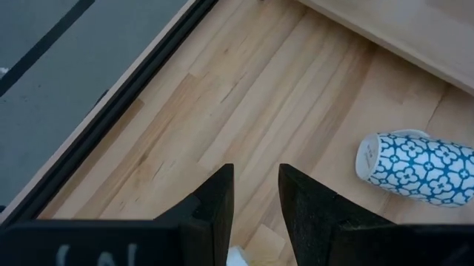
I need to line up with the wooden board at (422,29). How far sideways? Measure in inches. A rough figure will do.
10 right
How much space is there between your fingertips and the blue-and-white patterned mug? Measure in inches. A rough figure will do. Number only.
10
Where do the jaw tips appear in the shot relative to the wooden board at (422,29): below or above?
below
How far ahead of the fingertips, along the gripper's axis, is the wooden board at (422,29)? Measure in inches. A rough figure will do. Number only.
11
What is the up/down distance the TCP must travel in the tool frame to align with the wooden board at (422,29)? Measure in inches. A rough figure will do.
3 up
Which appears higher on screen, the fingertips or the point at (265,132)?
the point at (265,132)
